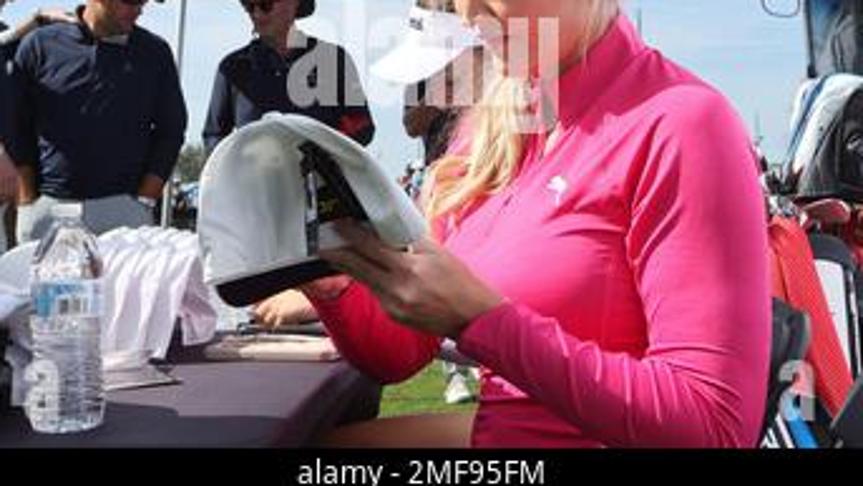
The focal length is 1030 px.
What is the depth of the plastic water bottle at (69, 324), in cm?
120.5
